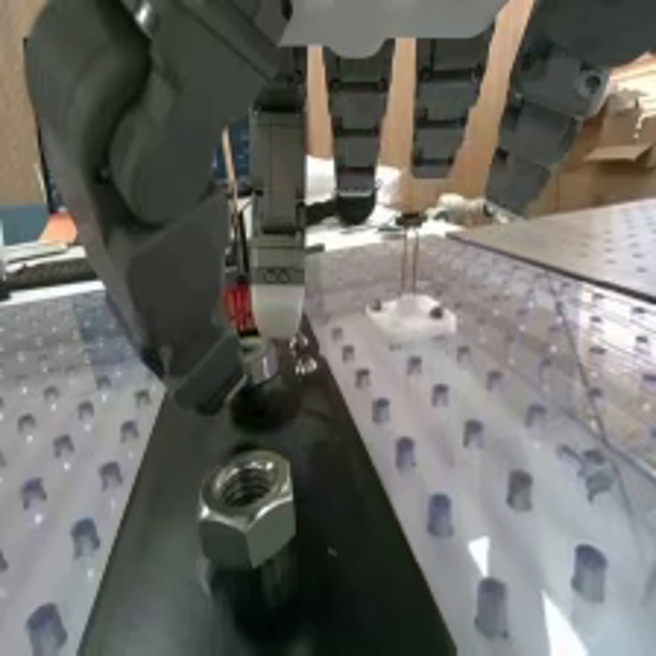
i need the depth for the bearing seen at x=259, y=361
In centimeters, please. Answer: 14.1 centimeters
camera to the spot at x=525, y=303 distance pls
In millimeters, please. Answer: 231 millimeters
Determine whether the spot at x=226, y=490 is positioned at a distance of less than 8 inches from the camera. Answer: yes
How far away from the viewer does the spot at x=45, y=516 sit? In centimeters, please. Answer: 12.3 centimeters
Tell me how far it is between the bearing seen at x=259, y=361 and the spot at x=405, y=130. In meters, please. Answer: 2.667 meters
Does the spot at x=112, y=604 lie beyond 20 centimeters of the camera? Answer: no
